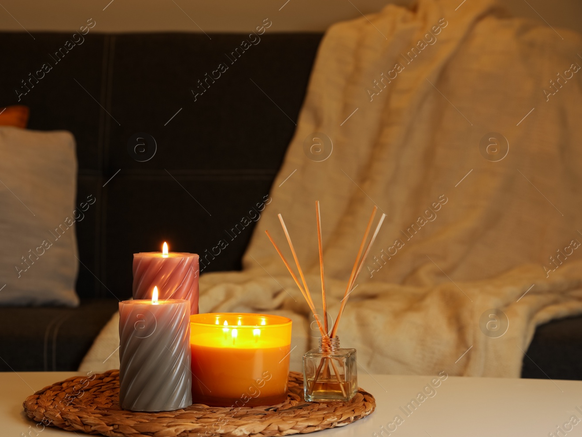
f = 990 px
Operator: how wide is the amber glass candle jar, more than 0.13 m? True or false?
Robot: false
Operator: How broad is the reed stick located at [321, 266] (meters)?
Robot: roughly 0.003 m
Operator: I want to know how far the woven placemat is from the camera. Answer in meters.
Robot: roughly 0.958 m
